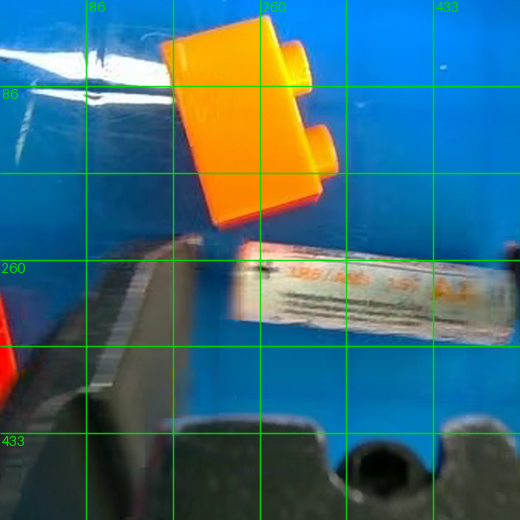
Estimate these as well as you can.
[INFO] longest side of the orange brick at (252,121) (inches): 1.2
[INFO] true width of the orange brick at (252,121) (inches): 0.7
